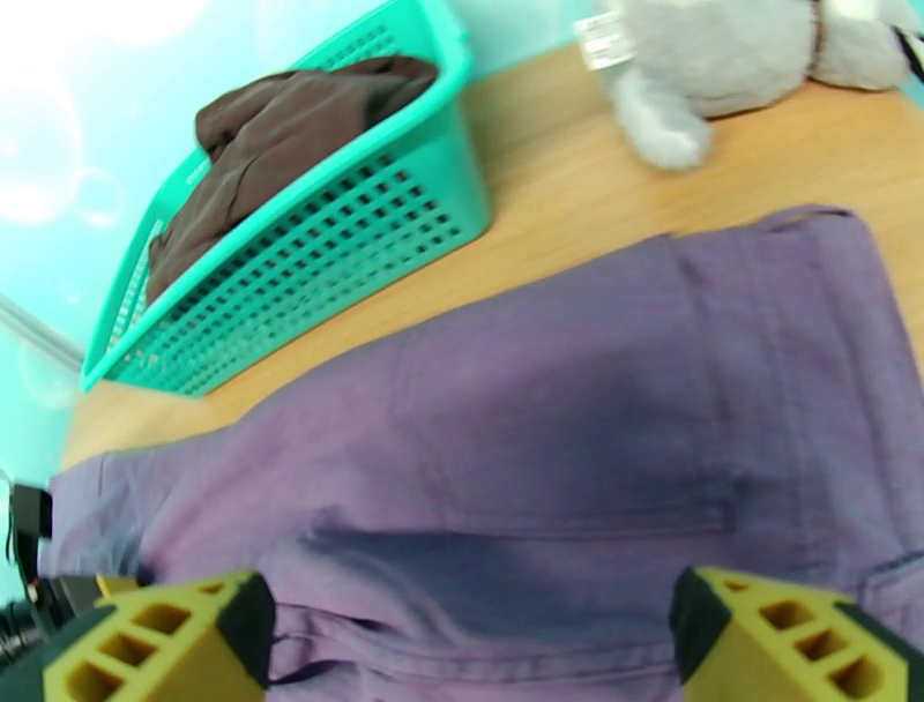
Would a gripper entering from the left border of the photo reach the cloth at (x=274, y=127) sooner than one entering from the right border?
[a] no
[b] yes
[b] yes
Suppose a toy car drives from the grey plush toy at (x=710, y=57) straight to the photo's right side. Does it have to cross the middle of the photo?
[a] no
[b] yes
[a] no
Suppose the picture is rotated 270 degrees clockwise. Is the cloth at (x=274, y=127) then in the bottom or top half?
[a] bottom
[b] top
[a] bottom
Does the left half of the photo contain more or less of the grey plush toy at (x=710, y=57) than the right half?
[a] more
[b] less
[b] less
